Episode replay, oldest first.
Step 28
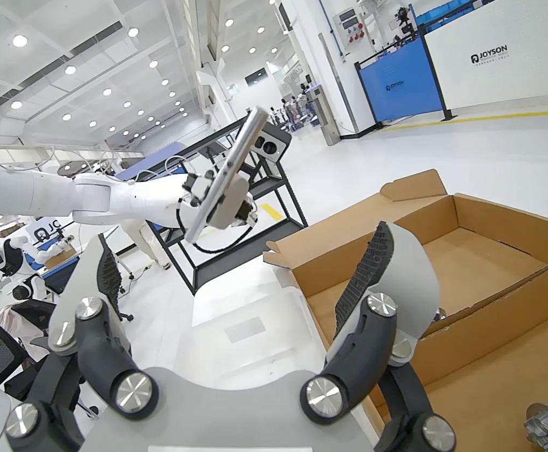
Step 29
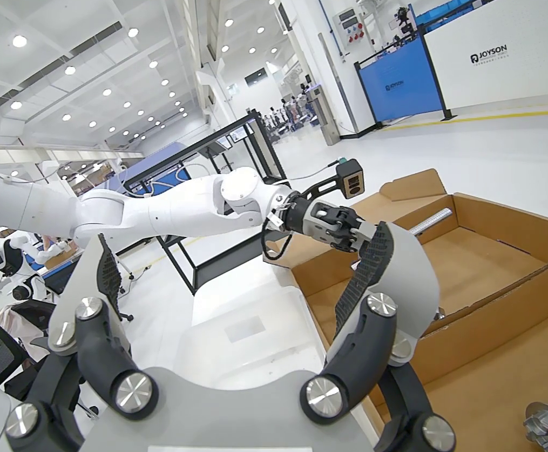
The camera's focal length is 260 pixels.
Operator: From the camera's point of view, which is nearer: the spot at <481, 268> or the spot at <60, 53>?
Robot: The spot at <481, 268>
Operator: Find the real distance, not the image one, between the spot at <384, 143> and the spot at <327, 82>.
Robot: 1.34m
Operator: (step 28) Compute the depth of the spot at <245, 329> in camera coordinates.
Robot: 0.39m
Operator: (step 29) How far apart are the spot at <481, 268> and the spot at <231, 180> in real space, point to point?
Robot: 0.41m
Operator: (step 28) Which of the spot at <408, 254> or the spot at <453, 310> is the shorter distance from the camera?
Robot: The spot at <408, 254>
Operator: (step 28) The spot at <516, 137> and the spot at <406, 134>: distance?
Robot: 1.52m
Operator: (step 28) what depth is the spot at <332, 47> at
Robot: 3.75m
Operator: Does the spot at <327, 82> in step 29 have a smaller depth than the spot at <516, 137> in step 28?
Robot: No
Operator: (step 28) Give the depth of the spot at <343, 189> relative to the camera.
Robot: 2.91m
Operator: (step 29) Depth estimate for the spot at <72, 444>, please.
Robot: 0.06m
